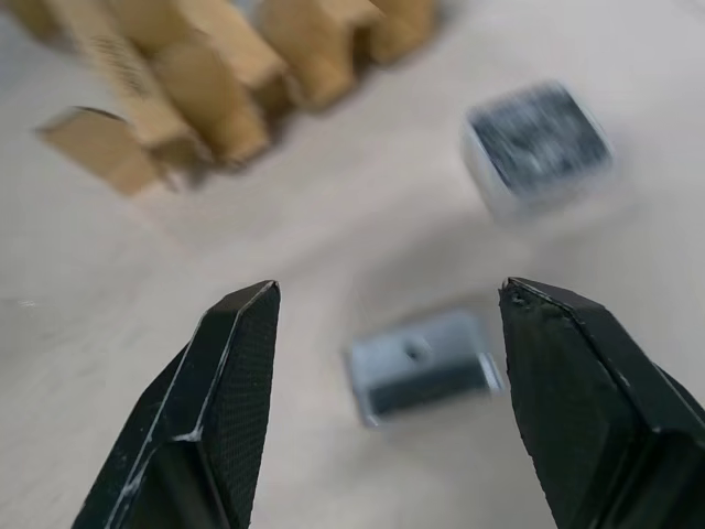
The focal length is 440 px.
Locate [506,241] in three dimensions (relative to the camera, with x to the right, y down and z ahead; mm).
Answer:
(59, -8, 163)

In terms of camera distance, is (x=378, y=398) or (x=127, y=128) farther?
(x=127, y=128)

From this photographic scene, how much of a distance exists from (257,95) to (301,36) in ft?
0.097

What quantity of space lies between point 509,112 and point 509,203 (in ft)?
0.121

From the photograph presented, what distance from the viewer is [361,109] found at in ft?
0.653

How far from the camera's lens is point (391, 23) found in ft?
0.602

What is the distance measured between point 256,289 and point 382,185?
0.101 meters

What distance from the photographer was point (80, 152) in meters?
0.167

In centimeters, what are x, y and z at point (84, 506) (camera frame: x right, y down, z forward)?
(-3.2, 3.0, 5.3)

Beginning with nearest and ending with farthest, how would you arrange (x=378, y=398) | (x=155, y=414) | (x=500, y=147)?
(x=155, y=414) < (x=378, y=398) < (x=500, y=147)

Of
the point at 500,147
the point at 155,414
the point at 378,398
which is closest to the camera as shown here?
the point at 155,414

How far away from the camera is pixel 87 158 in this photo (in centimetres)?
17.1

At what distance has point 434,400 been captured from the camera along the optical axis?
11.3 cm

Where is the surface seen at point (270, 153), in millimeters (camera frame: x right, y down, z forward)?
(-35, -49, 196)

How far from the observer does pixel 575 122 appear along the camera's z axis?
0.159m

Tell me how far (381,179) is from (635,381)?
0.135m

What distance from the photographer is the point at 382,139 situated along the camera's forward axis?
7.53 inches

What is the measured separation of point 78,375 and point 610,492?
0.178 metres

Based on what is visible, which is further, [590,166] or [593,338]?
[590,166]

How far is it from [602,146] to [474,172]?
45mm

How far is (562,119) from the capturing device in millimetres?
160

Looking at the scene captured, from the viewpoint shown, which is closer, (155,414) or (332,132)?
(155,414)

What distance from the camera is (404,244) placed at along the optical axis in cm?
17.0
